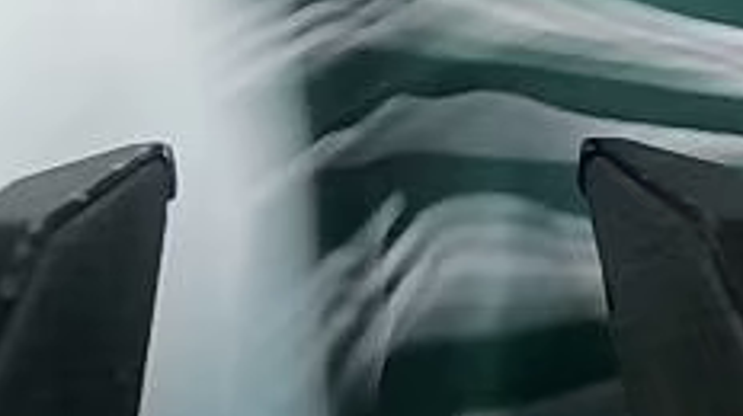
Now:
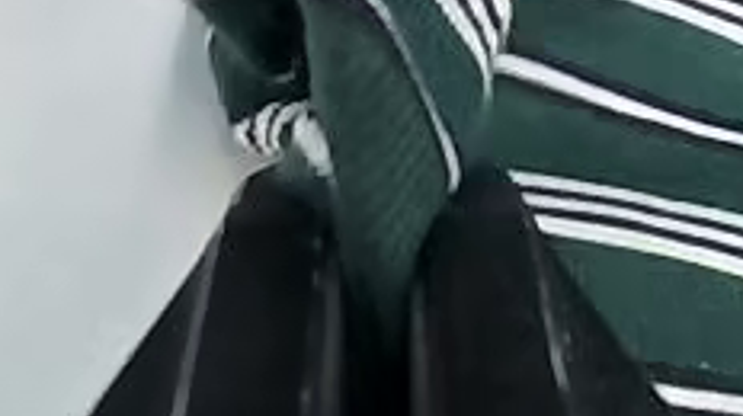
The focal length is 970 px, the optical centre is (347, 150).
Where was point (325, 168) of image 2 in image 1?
moved
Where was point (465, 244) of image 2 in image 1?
on the gripper
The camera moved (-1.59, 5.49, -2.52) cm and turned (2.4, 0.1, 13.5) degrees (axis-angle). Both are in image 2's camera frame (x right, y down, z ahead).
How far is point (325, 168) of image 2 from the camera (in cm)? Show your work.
Match in image 1: it moved, so can't triangulate
Estimated depth ≈ 7.3 cm
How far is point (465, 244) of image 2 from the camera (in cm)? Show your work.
Match in image 1: it moves with the camera, so can't triangulate
Estimated depth ≈ 6.9 cm
